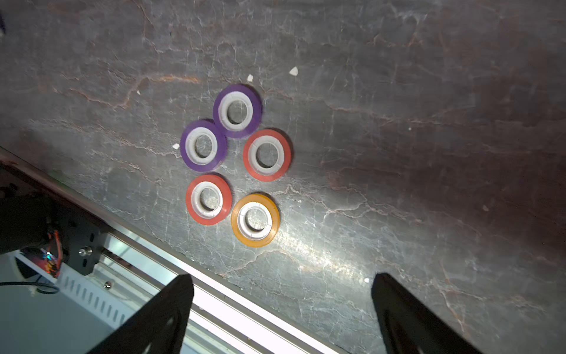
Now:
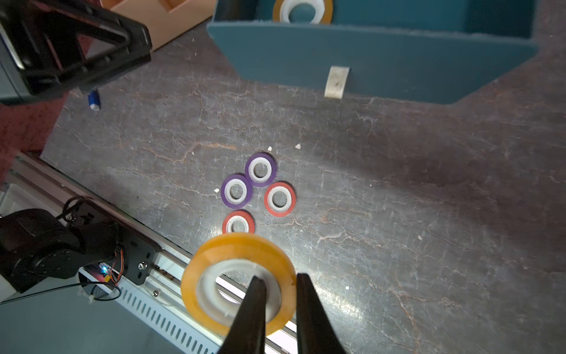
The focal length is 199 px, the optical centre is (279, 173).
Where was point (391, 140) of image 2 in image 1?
[450, 51]
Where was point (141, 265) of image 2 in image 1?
[82, 251]
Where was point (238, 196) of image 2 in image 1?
[206, 153]
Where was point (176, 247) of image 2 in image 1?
[129, 226]
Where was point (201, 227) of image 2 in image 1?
[159, 198]
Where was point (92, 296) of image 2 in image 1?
[34, 288]
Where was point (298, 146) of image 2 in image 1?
[294, 71]
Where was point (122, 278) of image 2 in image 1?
[64, 266]
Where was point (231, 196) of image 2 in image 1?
[197, 154]
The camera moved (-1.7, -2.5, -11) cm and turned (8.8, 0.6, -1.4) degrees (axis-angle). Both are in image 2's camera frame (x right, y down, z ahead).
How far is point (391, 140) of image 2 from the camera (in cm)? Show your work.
In image 1: (450, 51)
Lens distortion: small, but non-square pixels can throw off triangulation
Estimated depth ~ 30.7 cm
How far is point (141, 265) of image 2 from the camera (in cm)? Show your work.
In image 1: (82, 251)
Lens distortion: small
Corrected for the turn = (82, 251) rotated by (-8.8, -0.6, 1.4) degrees = (60, 284)
Disparity in x = 60 - 141 = -81 px
Pixels from centre = 60 - 279 = -219 px
Depth = (focal length * move right - pixels from centre * move ahead) / disparity = (199 * (-1.7) - (-219) * (-11)) / (-81) = (-338.3 - 2409) / (-81) = -2747.3 / (-81) = 33.9 cm
